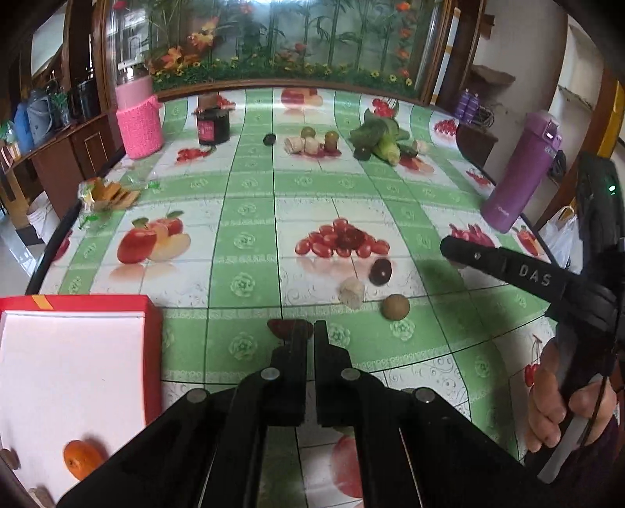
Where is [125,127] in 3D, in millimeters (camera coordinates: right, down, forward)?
(-303, -223, 257)

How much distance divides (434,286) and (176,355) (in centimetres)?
23.1

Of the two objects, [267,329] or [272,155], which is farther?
[272,155]

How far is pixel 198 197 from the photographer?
0.837 feet

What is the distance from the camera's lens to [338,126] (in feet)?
1.470

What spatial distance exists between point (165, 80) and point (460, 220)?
133.0 cm

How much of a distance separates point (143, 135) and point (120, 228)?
0.196 metres

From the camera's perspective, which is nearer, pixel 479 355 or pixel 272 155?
pixel 479 355

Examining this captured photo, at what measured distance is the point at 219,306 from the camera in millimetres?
176

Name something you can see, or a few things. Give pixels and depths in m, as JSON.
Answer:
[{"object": "red date", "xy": [281, 328], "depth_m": 0.172}]

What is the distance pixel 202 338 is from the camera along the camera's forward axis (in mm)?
157

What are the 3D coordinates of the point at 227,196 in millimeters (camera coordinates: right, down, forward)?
(-95, -78, 260)

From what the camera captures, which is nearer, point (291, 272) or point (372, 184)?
point (291, 272)

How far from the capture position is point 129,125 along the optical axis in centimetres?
25.7

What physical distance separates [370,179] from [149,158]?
0.366 metres

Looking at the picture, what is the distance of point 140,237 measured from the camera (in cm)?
20.8

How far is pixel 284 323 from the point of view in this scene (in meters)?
0.174

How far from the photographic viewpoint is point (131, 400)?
0.365ft
